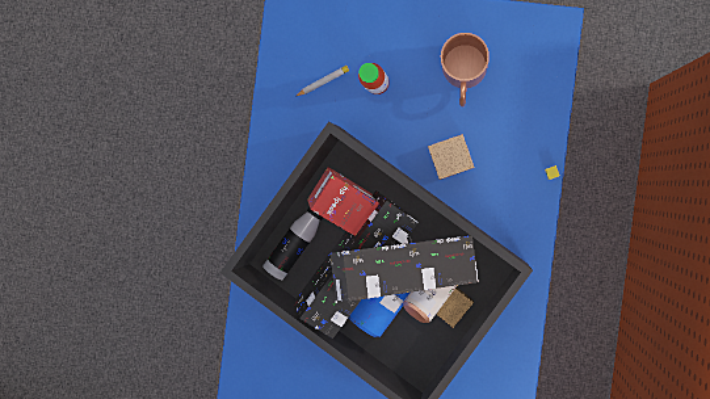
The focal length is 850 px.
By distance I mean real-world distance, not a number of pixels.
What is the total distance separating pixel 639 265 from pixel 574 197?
27.6 centimetres

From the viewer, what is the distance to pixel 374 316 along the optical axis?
1355 mm

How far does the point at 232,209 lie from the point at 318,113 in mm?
997

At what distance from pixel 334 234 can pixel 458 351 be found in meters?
0.293

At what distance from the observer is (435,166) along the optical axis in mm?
1403

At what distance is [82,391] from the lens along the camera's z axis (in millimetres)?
2479

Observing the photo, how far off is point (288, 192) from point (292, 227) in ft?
0.337

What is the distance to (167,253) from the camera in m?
2.439

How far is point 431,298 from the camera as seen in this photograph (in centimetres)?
133.0

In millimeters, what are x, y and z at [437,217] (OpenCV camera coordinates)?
(142, 31, 1446)

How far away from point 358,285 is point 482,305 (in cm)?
29.6

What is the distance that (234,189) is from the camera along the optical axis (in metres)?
2.411

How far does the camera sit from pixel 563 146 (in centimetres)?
142.0

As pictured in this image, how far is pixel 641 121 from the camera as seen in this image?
7.425ft

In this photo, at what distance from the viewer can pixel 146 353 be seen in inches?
96.57

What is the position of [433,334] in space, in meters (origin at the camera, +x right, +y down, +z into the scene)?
(0.135, 0.231, 1.451)

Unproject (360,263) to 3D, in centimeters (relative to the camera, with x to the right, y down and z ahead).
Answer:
(0.8, 9.3, 124.4)
